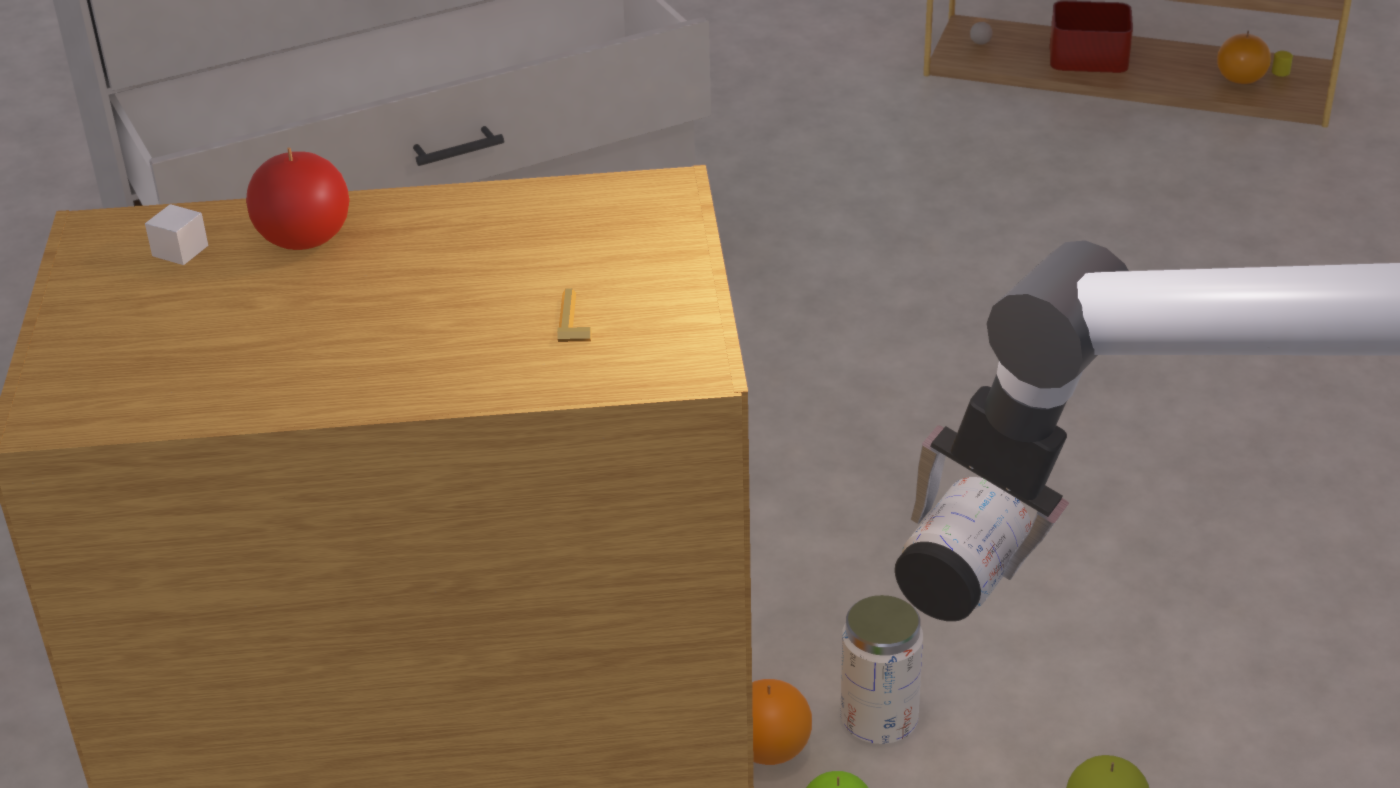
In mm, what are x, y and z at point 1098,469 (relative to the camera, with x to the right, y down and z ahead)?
(458, 87, 2311)

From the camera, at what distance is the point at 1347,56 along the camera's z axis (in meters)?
3.081

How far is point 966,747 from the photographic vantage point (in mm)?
1977

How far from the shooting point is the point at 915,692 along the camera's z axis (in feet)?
6.419

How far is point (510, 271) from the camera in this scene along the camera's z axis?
4.815 feet

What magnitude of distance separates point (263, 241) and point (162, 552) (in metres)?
0.262

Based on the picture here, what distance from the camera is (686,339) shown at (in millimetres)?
1394

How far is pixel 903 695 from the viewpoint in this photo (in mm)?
1942

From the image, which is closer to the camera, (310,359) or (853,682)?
(310,359)

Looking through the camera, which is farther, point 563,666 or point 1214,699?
point 1214,699

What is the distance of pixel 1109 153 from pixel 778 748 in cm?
127.3

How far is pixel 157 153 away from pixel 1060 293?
129.9cm

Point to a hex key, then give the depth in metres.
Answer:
(568, 320), 1.401 metres

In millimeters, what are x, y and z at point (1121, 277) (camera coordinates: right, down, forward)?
(297, -82, 1416)

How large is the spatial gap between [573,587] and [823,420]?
1000mm

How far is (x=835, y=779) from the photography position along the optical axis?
1.865 metres

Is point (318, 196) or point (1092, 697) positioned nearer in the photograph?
point (318, 196)

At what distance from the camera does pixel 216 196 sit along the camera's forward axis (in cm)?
216.4
